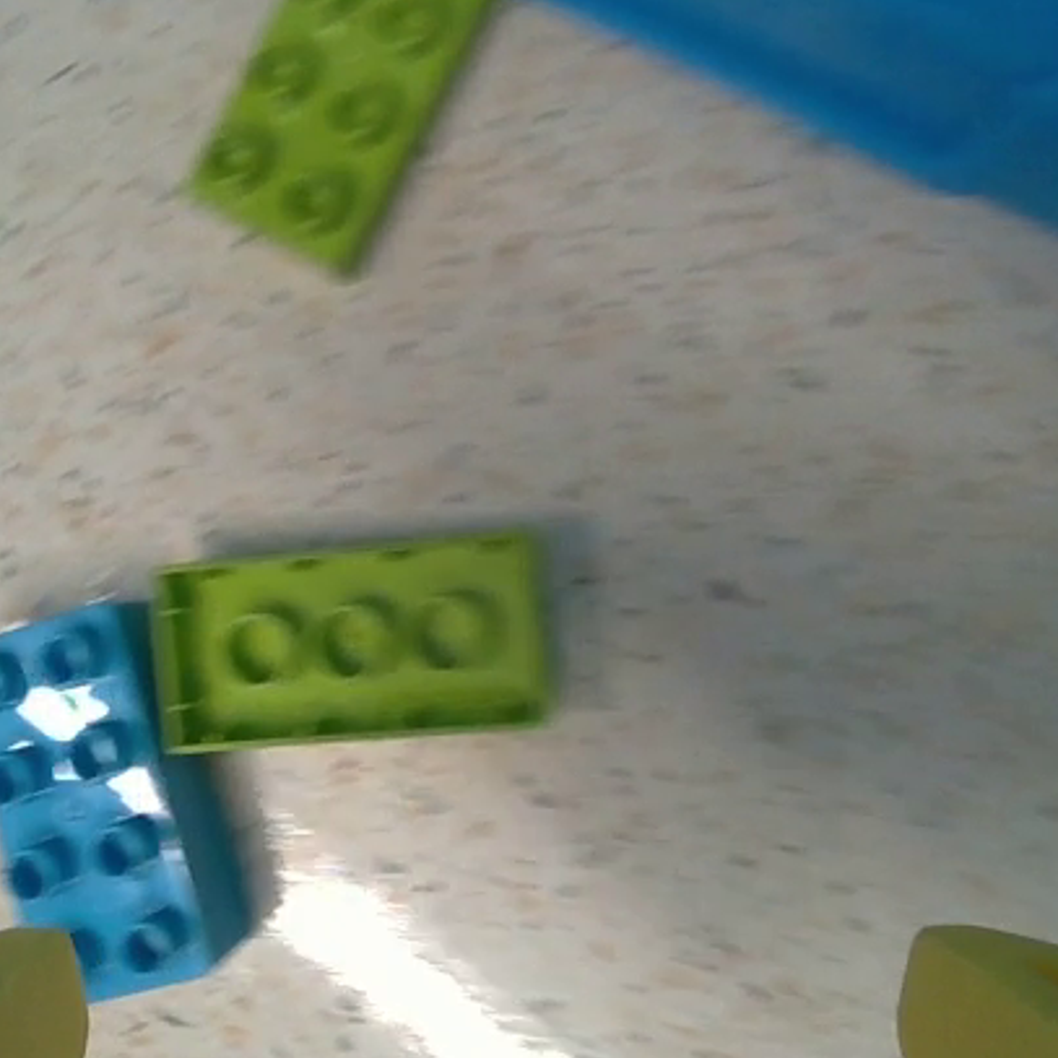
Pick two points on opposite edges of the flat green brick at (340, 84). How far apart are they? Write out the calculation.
Real size ≈ 3.2 cm
Edges: (261, 41), (430, 133)
Size in the image = √((430 − 261)² + (133 − 41)²) = 192 px
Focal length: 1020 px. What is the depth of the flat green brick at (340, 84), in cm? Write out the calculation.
Depth = focal length × real size ÷ size in the image = 1020 × 3.2 ÷ 192 = 17.0 cm
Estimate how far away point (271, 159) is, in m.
0.17
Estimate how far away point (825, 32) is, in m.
0.13
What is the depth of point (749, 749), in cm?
16.9
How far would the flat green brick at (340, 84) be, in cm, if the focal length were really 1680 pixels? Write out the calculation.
Depth = focal length × real size ÷ size in the image = 1680 × 3.2 ÷ 192 = 28.0 cm
